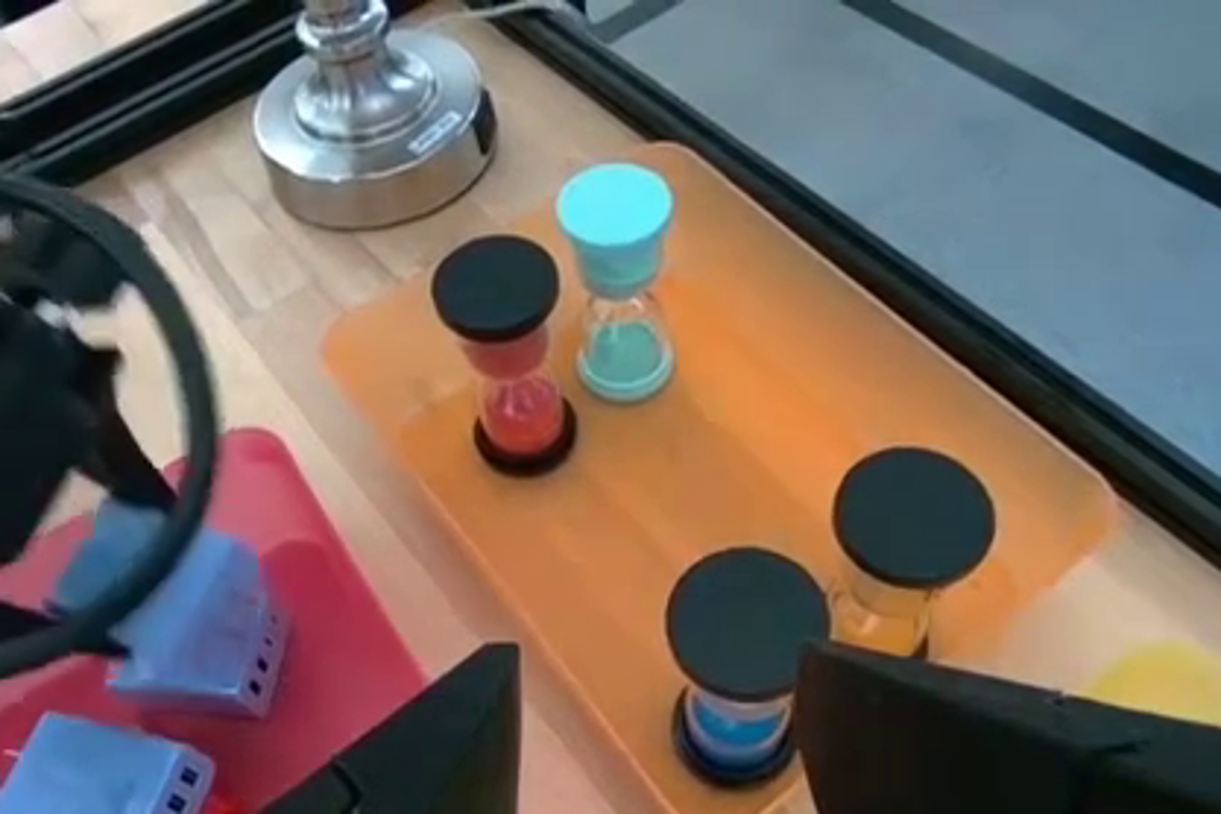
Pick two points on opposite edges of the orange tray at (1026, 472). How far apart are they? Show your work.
Actual size ≈ 21.9 cm
Edges: (506, 605), (886, 311)
Size in the image = √((886 - 506)² + (605 - 311)²) = 480 px
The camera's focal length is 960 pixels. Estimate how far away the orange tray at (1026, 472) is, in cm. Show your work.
Depth = focal length · actual size / size in the image = 960 · 21.9 / 480 = 43.8 cm
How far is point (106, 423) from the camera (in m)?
0.30
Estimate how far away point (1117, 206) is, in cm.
157.6
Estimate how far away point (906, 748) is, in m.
0.08
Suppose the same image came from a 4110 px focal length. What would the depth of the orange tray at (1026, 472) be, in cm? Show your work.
Depth = focal length · actual size / size in the image = 4110 · 21.9 / 480 = 187.5 cm
